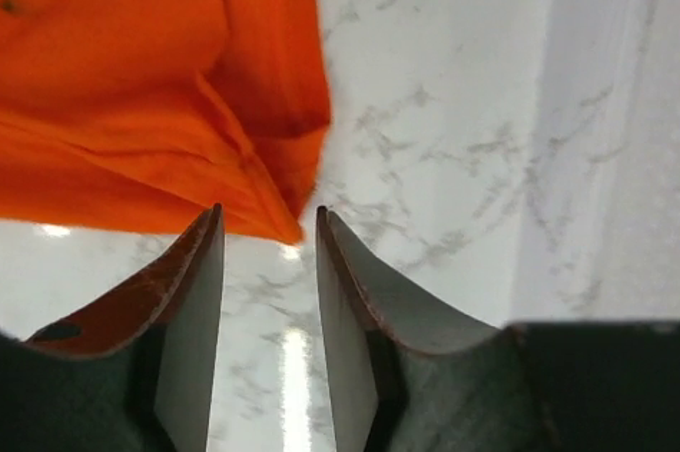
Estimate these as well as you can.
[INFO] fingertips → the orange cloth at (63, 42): 5.2 inches
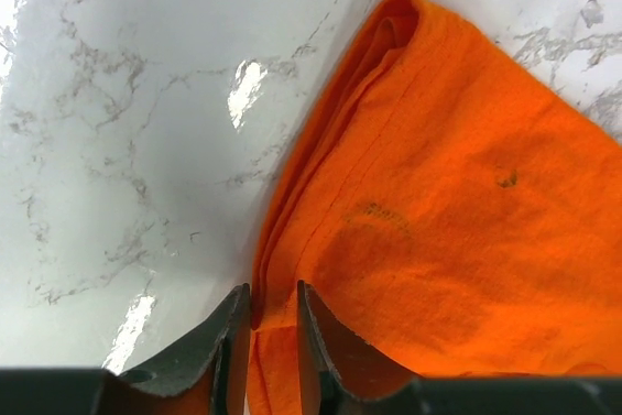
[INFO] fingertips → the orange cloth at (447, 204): 2.8 inches
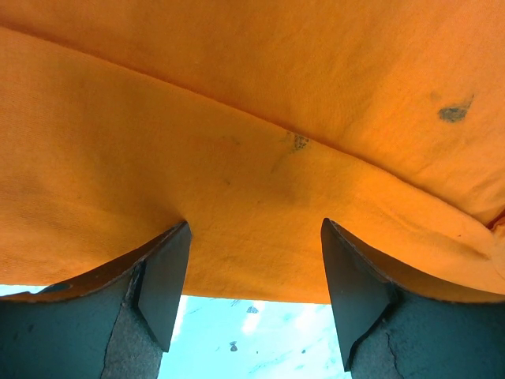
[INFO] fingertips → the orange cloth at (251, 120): 2.0 inches
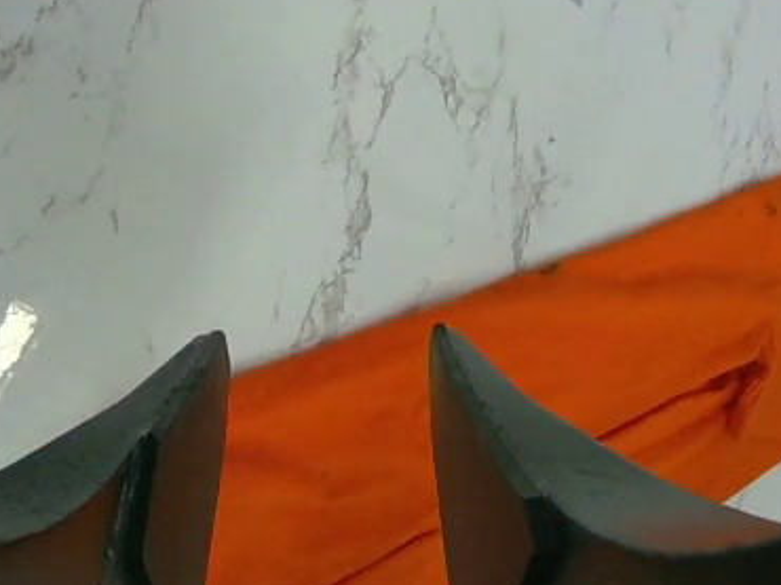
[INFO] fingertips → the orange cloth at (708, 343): 15.1 inches
